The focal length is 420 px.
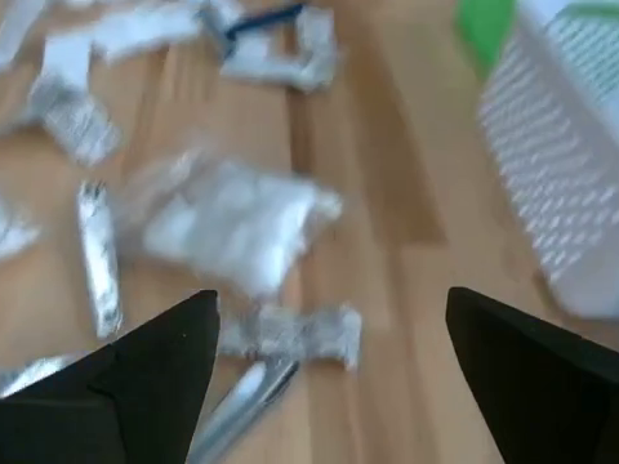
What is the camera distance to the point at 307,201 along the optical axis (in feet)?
0.711

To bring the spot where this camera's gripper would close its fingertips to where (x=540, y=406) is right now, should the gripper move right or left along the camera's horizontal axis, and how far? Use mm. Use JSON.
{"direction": "right", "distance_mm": 32}

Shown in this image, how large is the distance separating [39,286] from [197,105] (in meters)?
0.154

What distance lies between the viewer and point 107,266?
0.193 m

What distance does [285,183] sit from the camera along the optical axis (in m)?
0.218

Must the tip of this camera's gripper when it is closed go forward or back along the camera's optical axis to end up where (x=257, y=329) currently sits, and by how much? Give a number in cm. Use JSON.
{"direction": "forward", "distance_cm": 7.3}

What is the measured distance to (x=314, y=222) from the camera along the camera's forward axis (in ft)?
0.732

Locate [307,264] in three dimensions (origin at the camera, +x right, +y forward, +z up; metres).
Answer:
(-0.001, 0.223, -0.017)

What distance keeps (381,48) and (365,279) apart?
0.230 meters

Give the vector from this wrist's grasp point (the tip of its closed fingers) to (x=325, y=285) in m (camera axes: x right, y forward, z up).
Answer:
(0.000, 0.108, -0.009)

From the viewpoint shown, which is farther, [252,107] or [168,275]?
[252,107]

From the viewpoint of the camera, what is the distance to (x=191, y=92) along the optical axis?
0.953ft

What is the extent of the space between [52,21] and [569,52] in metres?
0.383

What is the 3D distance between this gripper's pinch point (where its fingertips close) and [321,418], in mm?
93

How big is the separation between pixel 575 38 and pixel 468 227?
0.158m

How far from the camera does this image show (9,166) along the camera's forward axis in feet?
0.755

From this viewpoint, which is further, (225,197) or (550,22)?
(550,22)

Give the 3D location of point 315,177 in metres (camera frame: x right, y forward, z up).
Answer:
(0.003, 0.260, 0.034)

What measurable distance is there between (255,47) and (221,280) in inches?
8.52

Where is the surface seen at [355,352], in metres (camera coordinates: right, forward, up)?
(0.021, 0.193, -0.056)

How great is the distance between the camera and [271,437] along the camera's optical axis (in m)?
0.172

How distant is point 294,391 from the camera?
0.603ft

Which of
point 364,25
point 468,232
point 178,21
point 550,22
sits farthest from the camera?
point 364,25

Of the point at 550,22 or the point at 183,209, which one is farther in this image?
the point at 550,22

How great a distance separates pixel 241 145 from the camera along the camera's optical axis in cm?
26.7

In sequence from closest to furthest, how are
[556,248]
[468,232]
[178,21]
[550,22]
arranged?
1. [556,248]
2. [468,232]
3. [550,22]
4. [178,21]

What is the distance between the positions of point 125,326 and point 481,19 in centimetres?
36.7
